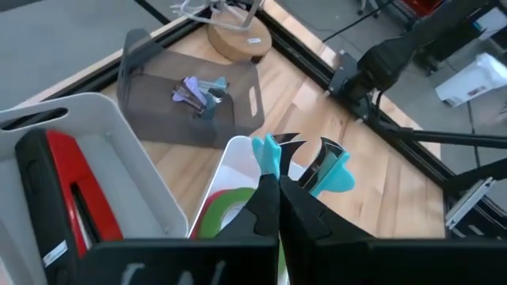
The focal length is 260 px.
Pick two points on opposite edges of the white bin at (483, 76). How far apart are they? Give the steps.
Actual span ≈ 37.0 cm
Edge pixels: (466, 67), (478, 95)
Span in pixels = √((478 − 466)² + (95 − 67)²) = 30 px
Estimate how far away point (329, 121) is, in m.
0.587
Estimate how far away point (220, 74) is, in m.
0.440
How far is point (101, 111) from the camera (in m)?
0.294
